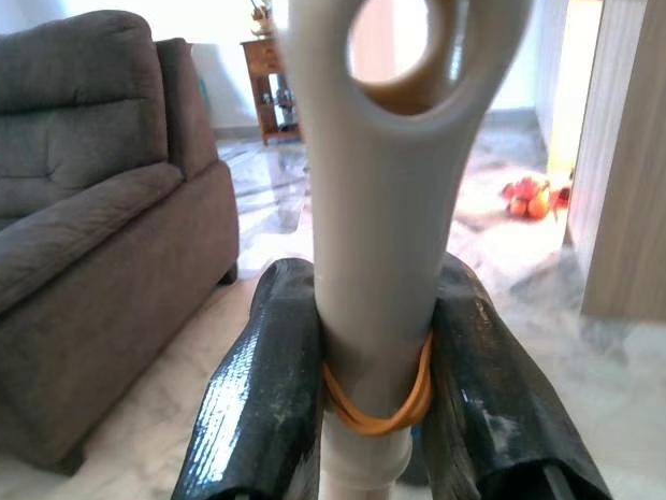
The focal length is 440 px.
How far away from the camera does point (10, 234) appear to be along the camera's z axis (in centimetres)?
91.3

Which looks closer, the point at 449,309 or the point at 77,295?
the point at 449,309

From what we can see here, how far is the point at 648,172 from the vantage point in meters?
0.986

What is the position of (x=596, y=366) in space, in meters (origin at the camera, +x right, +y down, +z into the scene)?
(0.668, 0.294, 1.108)

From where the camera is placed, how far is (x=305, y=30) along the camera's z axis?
0.077 meters

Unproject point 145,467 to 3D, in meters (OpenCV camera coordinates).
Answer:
(-0.442, 0.512, 1.031)

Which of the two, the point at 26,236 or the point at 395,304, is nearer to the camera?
the point at 395,304

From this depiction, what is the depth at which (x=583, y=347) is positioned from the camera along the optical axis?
1.169m

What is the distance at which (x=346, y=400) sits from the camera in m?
0.072

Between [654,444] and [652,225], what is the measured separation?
49.1cm

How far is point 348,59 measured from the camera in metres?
0.075

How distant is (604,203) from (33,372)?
1332 millimetres

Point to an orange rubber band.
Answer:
(375, 425)

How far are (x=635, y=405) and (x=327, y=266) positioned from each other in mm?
1202

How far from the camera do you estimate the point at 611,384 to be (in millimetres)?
1052

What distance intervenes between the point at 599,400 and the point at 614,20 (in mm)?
979

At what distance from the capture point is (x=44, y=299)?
0.879 metres

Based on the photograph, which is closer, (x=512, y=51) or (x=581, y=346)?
(x=512, y=51)
